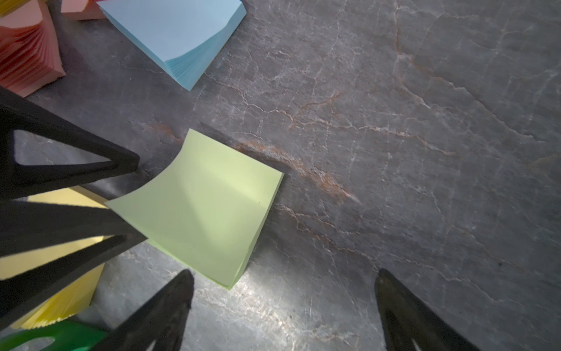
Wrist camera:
Along the gripper's pointing direction, the pale blue page at (172, 26) lies ahead of the fingertips by 0.11 m.
Pointing the fingers straight at the pale blue page at (172, 26) calls for a shift of 0.08 m left and 0.11 m up.
